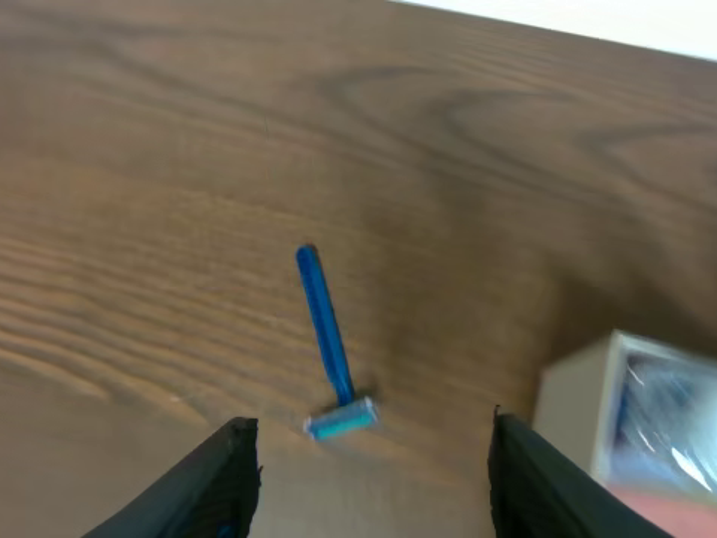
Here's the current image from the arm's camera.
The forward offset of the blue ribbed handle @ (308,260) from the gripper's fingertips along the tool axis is 21 cm.
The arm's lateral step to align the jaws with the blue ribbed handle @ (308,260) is 4 cm left.
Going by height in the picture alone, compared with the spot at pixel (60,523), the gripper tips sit higher.
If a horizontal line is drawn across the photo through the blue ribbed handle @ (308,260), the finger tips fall below it.
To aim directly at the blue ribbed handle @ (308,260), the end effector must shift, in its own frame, down.
